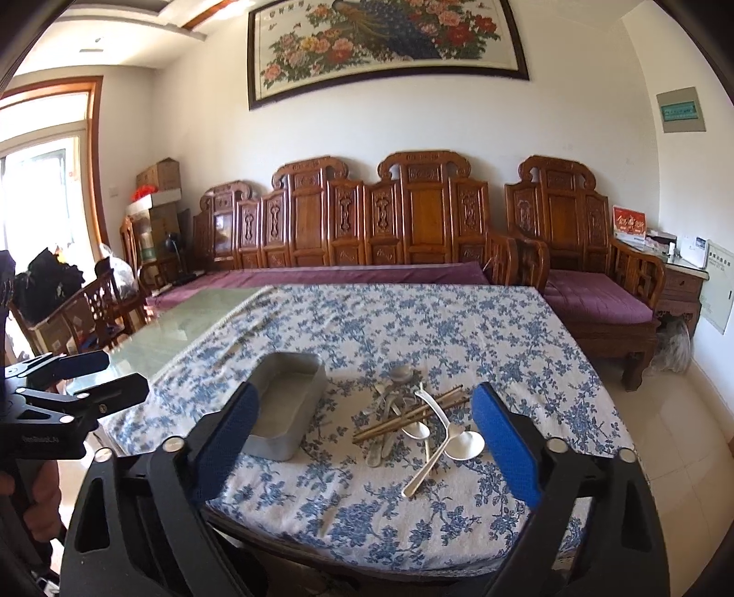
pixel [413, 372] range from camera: 53 cm.
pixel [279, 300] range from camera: 91 cm.
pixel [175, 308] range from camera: 97 cm.
